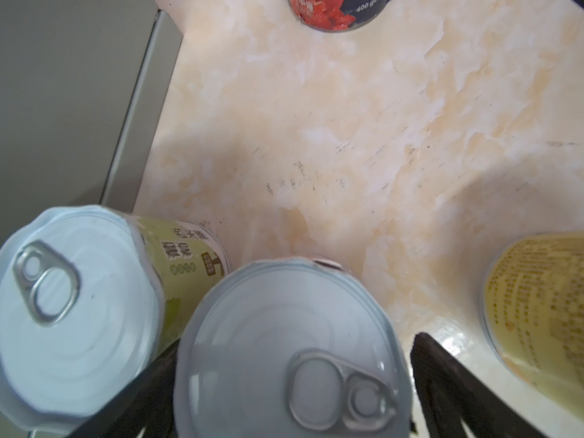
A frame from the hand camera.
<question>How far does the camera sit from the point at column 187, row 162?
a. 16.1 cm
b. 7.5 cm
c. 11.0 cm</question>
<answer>a.</answer>
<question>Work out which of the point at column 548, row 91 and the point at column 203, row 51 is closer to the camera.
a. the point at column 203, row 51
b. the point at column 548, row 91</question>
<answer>b.</answer>
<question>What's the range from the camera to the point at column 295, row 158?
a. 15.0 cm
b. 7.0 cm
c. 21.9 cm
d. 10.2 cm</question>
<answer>a.</answer>
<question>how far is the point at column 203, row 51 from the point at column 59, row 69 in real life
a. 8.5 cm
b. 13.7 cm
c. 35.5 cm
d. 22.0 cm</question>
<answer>a.</answer>
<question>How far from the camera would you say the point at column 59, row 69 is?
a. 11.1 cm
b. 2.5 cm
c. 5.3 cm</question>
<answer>a.</answer>
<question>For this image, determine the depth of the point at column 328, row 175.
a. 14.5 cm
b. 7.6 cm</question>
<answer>a.</answer>
